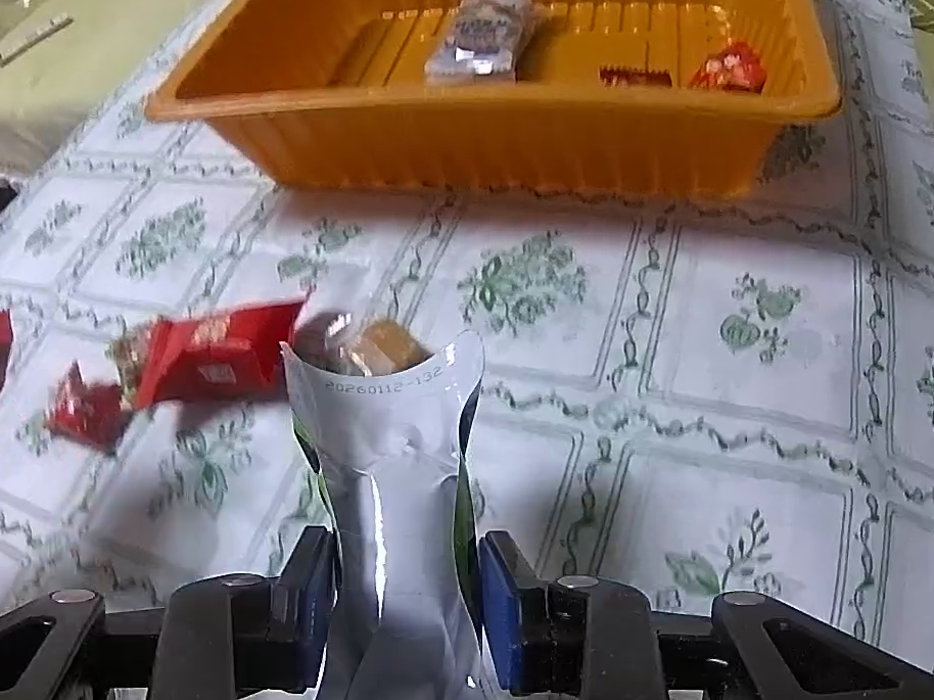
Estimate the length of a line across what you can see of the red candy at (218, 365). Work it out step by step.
Physical size ≈ 3.1 cm
Opposite edges: (213, 314), (222, 399)
Apparent size = √((222 − 213)² + (399 − 314)²) = 85 px
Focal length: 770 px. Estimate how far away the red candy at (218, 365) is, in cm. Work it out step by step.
Depth = focal length × physical size ÷ apparent size = 770 × 3.1 ÷ 85 = 28.1 cm
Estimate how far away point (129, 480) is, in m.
0.268
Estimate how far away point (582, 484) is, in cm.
22.6
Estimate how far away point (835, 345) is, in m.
0.232
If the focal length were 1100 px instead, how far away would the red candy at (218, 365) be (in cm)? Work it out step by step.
Depth = focal length × physical size ÷ apparent size = 1100 × 3.1 ÷ 85 = 40.1 cm
